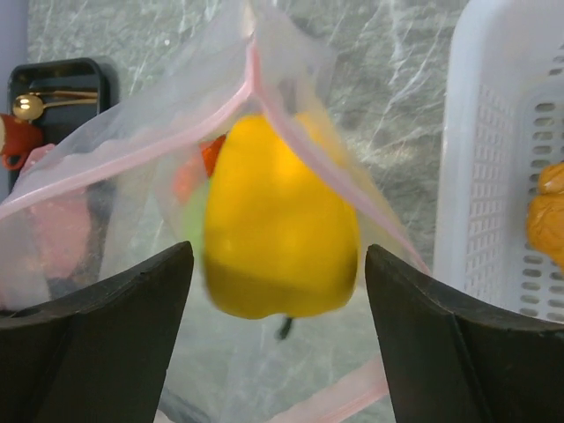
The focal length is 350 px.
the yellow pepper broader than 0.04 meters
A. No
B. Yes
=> B
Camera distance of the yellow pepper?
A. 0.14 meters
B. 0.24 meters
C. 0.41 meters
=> A
